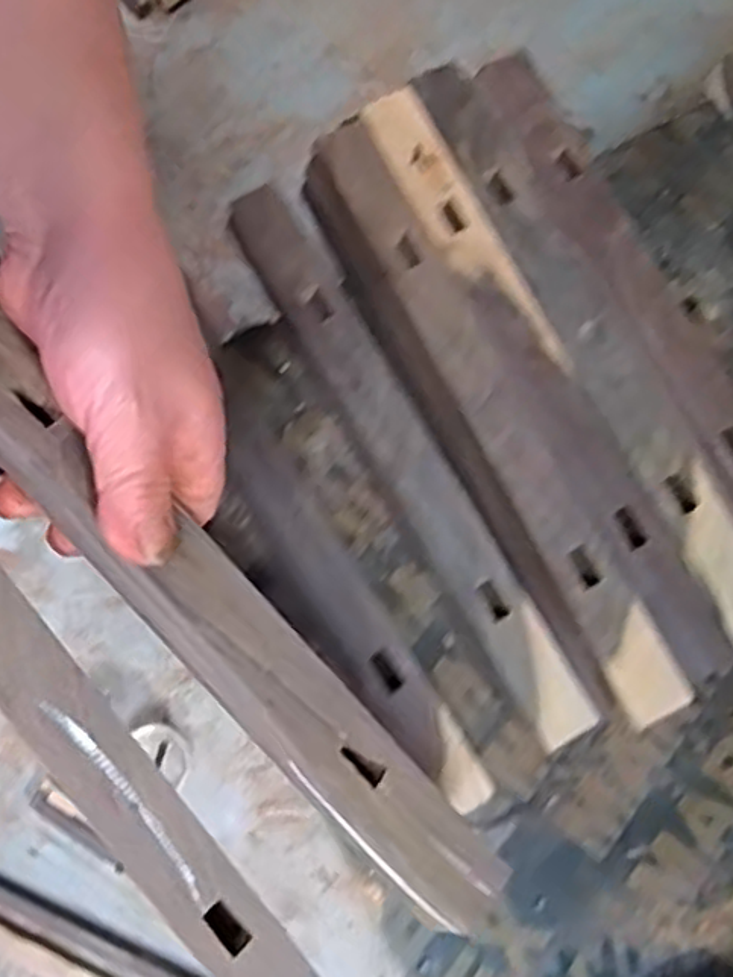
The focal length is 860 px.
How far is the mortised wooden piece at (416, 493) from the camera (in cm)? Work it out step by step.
Edge pixels: (247, 195), (578, 737)
Real size ≈ 33.6 cm
Size in pixels = √((578 - 247)² + (737 - 195)²) = 635 px
Distance = focal length × real size / size in pixels = 860 × 33.6 / 635 = 45.5 cm
